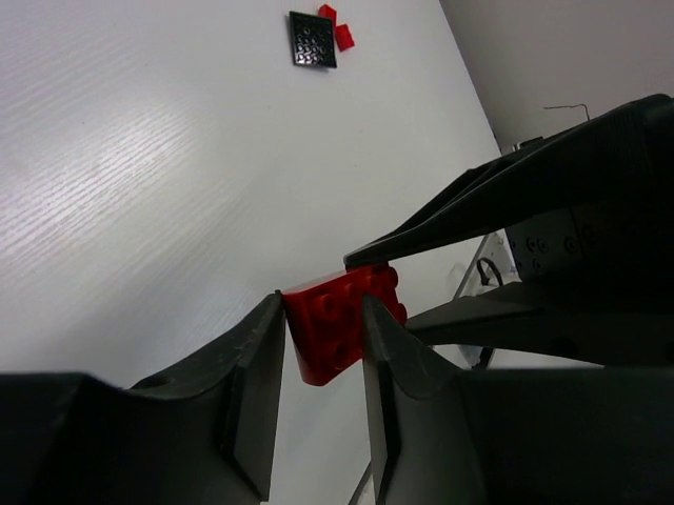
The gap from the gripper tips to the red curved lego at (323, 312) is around 13 millimetres.
